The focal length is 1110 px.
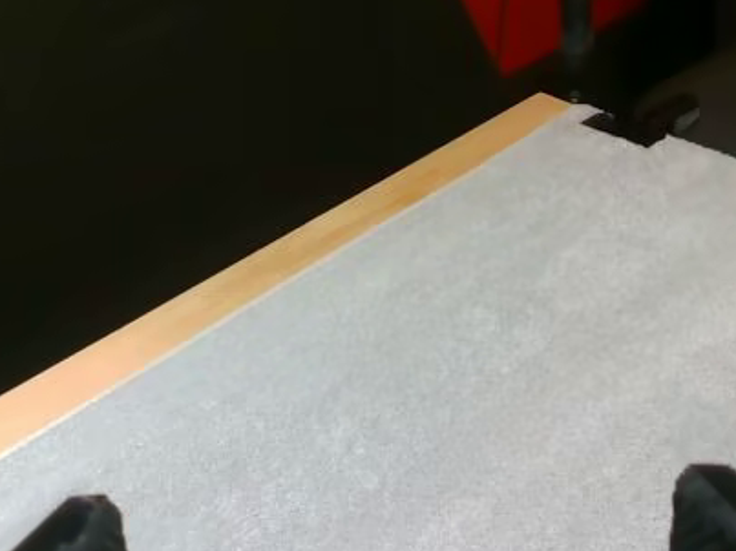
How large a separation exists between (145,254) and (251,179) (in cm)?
15.2

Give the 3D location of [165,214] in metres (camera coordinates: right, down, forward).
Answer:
(-0.224, -0.068, 1.223)

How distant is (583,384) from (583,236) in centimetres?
15.2

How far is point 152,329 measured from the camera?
0.78m

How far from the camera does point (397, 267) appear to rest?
0.79 meters

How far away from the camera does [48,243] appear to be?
3.734ft

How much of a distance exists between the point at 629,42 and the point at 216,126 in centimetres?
72.8

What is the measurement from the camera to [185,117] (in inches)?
46.77

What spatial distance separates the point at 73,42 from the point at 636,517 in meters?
0.74

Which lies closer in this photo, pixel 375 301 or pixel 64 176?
pixel 375 301

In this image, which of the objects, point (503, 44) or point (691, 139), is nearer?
point (691, 139)

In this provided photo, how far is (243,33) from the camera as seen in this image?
3.927 ft

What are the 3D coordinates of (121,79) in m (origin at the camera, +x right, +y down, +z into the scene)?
(-0.250, -0.199, 1.123)

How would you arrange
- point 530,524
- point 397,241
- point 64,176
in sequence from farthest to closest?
point 64,176, point 397,241, point 530,524

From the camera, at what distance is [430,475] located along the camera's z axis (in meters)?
0.63

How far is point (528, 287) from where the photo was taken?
29.62 inches

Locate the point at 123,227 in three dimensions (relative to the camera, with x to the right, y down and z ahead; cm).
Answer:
(-26.3, -5.2, 119.2)

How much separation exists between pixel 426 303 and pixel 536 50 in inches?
33.90

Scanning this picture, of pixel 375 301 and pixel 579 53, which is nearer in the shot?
pixel 375 301

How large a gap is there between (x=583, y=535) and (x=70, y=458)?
31.2 cm

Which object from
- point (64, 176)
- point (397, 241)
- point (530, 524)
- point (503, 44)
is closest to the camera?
point (530, 524)

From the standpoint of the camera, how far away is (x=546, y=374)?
0.68 meters

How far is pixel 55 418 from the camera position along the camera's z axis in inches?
28.15
